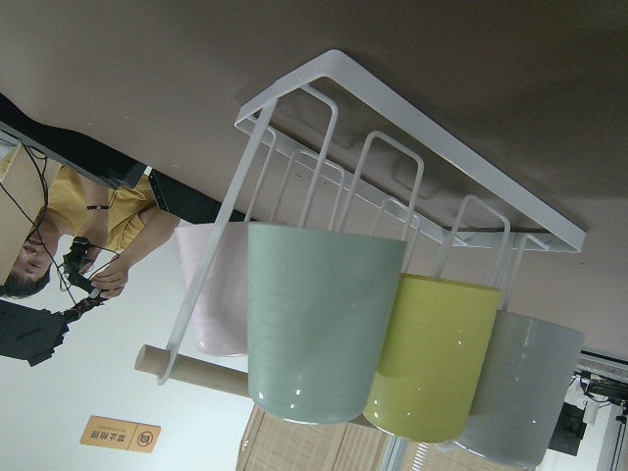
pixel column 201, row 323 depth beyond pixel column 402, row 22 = 103 mm
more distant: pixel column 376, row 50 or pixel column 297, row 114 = pixel column 297, row 114
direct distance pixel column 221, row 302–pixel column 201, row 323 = 21 mm
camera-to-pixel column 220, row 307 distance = 280 mm
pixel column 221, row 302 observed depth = 279 mm
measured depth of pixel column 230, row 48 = 254 mm
